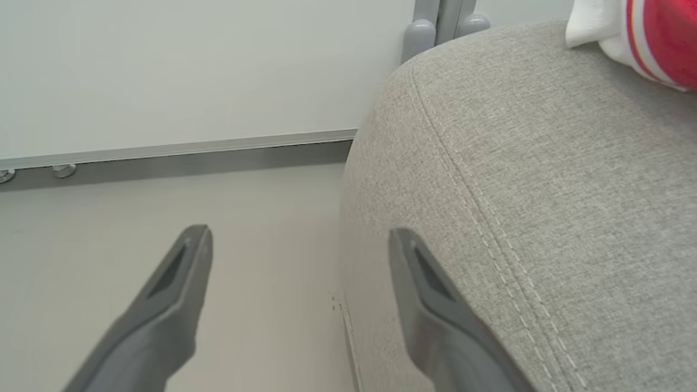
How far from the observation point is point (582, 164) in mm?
213

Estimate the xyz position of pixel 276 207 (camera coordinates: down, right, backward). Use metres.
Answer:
(0.018, -0.115, -0.701)

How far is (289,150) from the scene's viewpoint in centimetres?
80.7

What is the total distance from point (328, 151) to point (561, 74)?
0.565 metres

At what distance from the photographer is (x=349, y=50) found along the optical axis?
62.0cm

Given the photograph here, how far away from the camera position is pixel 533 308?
0.178 metres

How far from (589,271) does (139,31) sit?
570 mm

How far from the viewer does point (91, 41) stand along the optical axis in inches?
21.49

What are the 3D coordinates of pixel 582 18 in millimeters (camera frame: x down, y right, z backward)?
(-99, 130, -276)

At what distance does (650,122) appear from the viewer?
0.732ft

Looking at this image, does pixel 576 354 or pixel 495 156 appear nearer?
pixel 576 354

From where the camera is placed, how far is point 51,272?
584mm

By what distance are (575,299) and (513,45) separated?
18.5cm

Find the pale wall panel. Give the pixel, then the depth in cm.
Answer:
[67, 16], 52.3 cm

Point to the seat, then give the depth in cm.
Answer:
(607, 240), 18.4 cm

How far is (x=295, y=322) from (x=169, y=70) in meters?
0.380

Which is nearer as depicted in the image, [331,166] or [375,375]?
[375,375]

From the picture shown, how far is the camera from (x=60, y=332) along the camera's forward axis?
0.513 m

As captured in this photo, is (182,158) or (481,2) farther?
(182,158)
